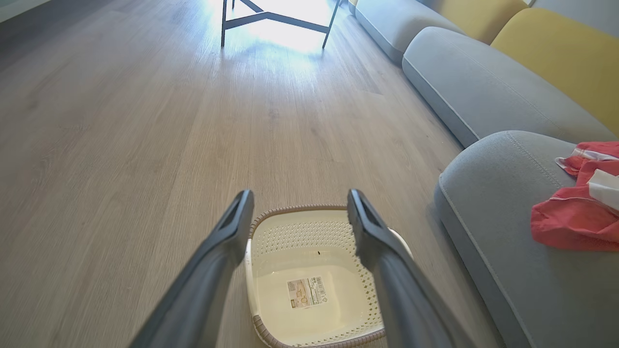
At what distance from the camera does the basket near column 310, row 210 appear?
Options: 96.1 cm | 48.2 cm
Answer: 48.2 cm
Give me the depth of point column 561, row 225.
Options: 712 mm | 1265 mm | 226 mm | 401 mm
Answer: 401 mm
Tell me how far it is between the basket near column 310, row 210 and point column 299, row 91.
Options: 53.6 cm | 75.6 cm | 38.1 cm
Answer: 75.6 cm
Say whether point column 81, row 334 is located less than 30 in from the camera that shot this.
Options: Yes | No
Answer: Yes
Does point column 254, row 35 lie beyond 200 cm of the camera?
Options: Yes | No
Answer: No
